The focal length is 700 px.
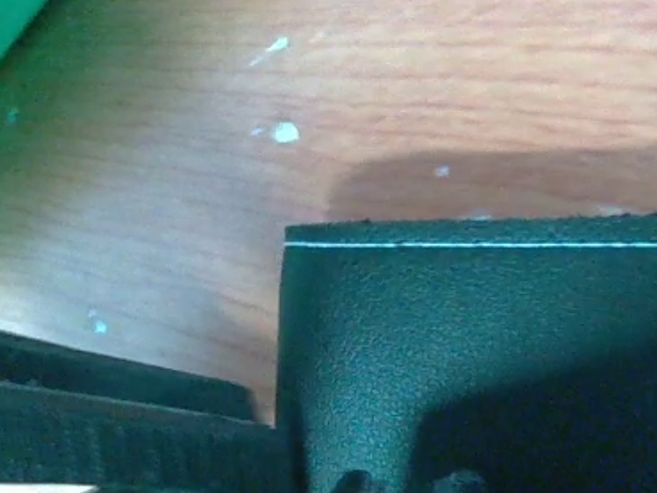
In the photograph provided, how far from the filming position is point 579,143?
10.4cm

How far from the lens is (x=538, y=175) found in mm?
108

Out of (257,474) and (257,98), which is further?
(257,98)

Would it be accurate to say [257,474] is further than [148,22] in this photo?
No

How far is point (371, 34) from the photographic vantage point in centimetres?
12.9

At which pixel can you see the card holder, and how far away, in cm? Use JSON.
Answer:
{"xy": [497, 337], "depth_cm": 9.0}

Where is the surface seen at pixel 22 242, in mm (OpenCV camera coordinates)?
(-84, -1, 201)

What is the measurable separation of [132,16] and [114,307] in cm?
7.0

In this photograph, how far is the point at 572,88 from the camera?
10.5 centimetres

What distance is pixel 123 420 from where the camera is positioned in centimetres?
9.7

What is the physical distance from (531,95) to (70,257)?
12.8 cm

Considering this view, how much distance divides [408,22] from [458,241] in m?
0.049

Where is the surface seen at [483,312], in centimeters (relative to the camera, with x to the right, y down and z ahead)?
(2.1, 0.9, 9.2)

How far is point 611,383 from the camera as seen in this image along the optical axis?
7.9 cm

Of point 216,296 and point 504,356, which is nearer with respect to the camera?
point 504,356

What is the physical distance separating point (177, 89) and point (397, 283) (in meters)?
0.086

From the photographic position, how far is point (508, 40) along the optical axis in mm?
112

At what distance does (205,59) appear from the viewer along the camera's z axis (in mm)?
157
